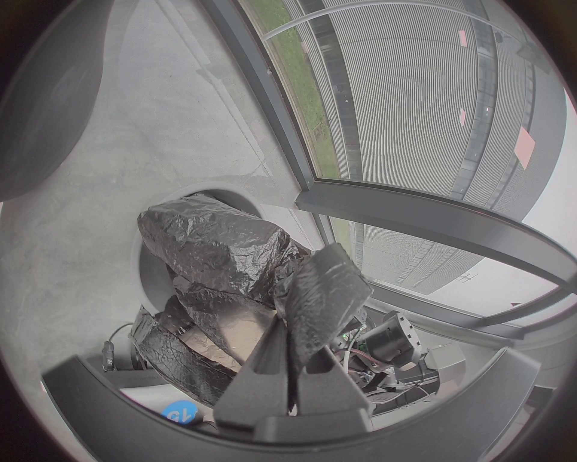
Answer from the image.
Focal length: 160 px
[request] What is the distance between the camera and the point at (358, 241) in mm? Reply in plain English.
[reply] Somewhere near 1076 mm.
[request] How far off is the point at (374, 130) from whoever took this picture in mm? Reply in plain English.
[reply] Roughly 421 mm from the viewpoint.
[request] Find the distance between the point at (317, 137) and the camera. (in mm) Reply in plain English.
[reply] 558 mm or so.
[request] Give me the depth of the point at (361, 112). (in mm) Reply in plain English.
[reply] I'd estimate 390 mm.
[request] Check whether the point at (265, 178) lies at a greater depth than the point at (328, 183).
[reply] No
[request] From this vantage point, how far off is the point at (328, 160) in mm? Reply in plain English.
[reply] 637 mm or so.
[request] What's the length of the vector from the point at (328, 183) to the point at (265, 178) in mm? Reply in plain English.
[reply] I'd say 321 mm.
